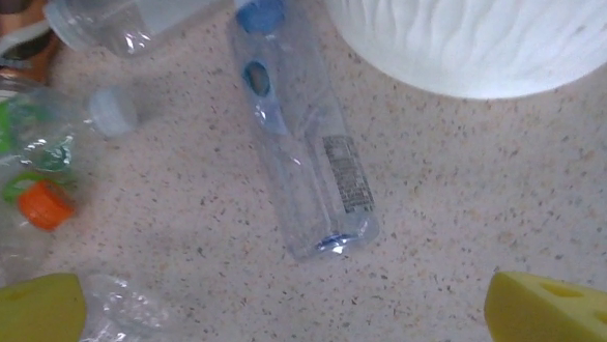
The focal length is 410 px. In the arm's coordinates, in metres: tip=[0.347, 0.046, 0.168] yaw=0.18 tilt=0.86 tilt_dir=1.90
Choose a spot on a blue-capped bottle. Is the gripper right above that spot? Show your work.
Blue-capped bottle: at (302, 149)
Spot straight below the gripper: (329, 303)
Error right in the image ≈ -0.011 m
Error up in the image ≈ 0.094 m
Image right, in the arm's axes = (cos(yaw), sin(yaw)) = (cos(0.18), sin(0.18)) = (0.984, 0.179)
Image up, in the arm's axes = (-sin(yaw), cos(yaw)) = (-0.179, 0.984)
Move = error right * image right + error up * image up = -0.011 * (0.984, 0.179) + 0.094 * (-0.179, 0.984) = (-0.028, 0.091) m
Target = tip + move = (0.347, 0.046) + (-0.028, 0.091) = (0.319, 0.137) m
Length of the move = sqrt((-0.028)^2 + 0.091^2) = 0.095 m
Lined up (within 0.02 m)? 0.095 >= 0.02, so no
